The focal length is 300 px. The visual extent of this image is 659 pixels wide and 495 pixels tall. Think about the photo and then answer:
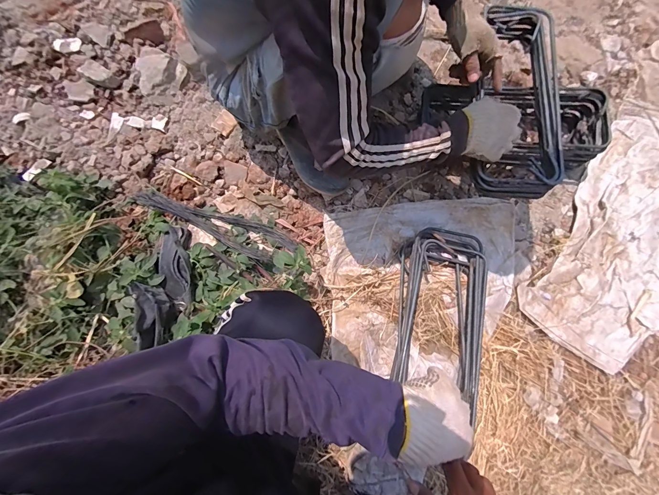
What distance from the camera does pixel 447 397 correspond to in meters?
0.336

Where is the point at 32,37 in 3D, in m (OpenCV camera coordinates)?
(-0.865, -0.610, 0.883)

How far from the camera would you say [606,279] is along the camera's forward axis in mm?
720

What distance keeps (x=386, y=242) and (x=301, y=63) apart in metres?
0.480

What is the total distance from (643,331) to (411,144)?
0.721 m

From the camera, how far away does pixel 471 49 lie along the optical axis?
1.853 ft

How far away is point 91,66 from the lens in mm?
827

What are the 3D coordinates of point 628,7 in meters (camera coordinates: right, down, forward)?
(0.859, -0.687, 0.870)

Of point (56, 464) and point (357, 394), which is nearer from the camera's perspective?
point (56, 464)

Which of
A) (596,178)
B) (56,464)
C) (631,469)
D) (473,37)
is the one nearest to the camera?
(56,464)

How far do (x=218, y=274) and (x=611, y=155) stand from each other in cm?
105.2

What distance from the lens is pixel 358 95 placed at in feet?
1.240

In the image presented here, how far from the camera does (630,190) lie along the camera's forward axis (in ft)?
2.500

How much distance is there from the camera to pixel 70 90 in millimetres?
850

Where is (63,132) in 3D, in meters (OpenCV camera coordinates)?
(-0.722, -0.313, 0.822)

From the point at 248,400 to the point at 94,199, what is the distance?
755mm

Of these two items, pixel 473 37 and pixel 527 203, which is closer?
pixel 473 37

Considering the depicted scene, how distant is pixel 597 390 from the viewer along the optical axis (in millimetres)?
683

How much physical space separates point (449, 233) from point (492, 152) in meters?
0.238

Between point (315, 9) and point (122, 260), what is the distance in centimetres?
71.1

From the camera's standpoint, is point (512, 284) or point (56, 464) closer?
point (56, 464)

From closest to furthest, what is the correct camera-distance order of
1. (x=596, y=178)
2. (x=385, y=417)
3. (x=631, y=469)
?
(x=385, y=417) → (x=631, y=469) → (x=596, y=178)

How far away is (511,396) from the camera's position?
0.661 m
